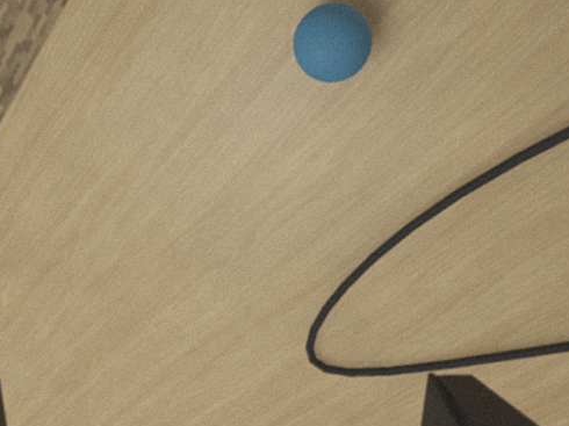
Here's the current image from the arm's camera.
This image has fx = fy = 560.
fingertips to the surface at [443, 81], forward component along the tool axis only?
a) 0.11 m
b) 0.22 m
b
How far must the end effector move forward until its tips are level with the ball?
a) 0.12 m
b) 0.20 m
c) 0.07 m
b
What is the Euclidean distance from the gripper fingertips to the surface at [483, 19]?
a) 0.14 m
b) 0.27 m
b
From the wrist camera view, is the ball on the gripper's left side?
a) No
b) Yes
a
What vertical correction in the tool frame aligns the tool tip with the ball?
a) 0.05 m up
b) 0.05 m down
a
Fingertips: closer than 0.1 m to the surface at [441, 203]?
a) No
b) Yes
a
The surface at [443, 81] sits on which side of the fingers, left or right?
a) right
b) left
a
